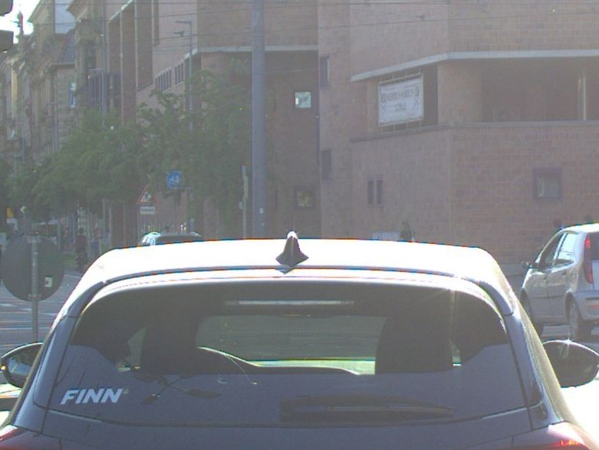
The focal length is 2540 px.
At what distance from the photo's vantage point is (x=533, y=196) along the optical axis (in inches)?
2932

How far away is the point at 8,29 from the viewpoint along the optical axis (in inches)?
707

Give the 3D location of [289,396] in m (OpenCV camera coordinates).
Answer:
(-0.03, 0.55, 8.15)

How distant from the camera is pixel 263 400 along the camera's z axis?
657 cm

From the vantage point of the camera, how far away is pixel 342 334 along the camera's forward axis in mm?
6139

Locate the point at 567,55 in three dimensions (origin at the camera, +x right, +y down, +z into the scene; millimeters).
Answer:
(7874, -4952, 74429)

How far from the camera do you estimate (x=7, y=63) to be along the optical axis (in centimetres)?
1814

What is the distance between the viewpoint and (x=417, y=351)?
6.12 m

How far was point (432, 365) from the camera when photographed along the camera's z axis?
19.6 ft

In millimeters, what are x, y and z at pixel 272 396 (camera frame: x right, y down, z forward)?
(-86, 544, 8097)

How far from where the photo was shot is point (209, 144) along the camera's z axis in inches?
3121

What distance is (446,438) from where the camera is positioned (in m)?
5.86
